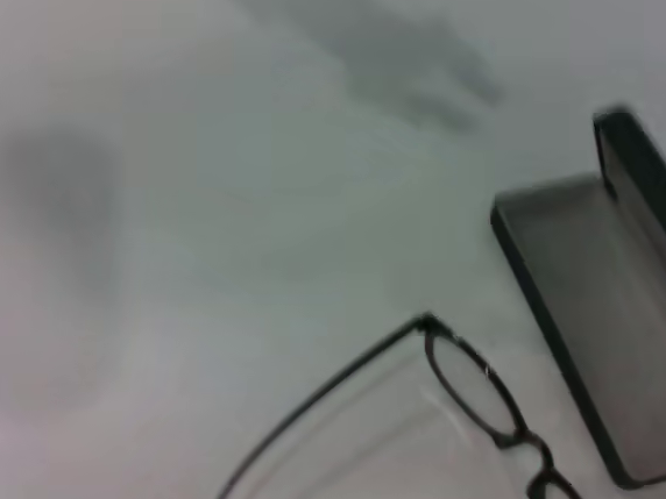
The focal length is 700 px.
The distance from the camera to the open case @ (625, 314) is 13.6 in.
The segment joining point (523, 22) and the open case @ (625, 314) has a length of 8.3 in.
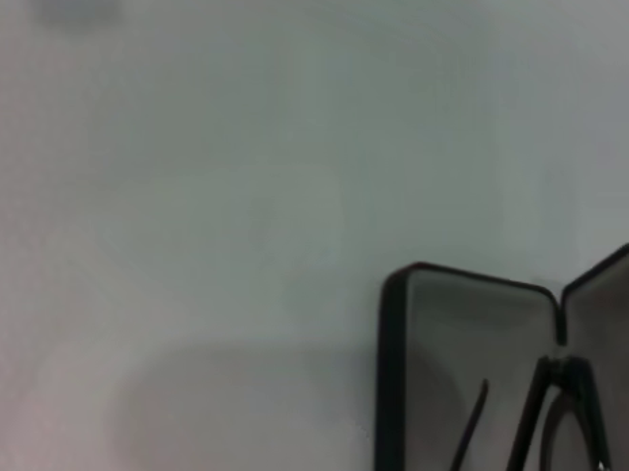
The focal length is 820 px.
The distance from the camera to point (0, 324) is 8.6 in.
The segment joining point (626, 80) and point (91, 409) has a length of 10.3 in.
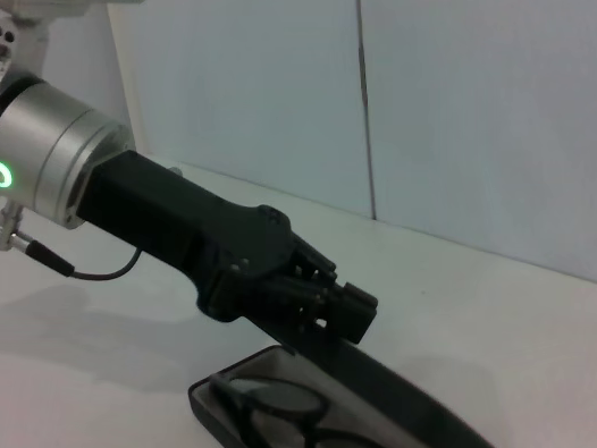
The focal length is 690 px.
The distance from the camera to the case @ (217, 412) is 14.4 in.
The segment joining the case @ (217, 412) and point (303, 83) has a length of 11.8 in.
